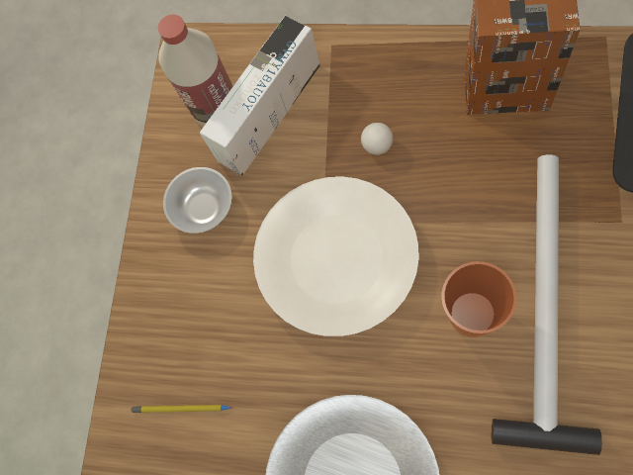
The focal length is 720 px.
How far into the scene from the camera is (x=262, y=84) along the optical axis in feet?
2.821

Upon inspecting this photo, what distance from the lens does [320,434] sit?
0.805m

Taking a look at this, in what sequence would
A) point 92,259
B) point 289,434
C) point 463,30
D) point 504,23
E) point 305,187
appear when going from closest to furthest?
point 504,23 < point 289,434 < point 305,187 < point 463,30 < point 92,259

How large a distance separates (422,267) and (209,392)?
0.958 ft

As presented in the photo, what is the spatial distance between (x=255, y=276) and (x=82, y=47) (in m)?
1.383

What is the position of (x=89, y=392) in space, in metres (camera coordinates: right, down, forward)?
(-0.530, 0.362, 1.680)

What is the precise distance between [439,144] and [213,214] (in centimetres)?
29.8

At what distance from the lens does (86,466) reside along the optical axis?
2.743 ft

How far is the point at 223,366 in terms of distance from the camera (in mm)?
851

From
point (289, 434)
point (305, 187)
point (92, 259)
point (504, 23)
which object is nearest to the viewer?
point (504, 23)

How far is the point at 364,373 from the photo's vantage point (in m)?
0.828

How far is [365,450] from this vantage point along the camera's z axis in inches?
31.41

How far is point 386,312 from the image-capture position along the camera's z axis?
824 millimetres

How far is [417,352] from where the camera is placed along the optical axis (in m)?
0.827

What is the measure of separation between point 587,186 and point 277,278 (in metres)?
0.387

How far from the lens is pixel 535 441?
758 mm

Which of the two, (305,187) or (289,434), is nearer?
(289,434)

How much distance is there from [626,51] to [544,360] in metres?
0.407

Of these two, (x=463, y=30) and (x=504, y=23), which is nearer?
(x=504, y=23)

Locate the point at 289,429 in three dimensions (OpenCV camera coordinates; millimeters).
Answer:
(-30, 214, 802)

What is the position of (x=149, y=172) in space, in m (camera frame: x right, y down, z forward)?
(-0.218, -0.085, 0.942)

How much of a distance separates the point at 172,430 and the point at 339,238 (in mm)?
299
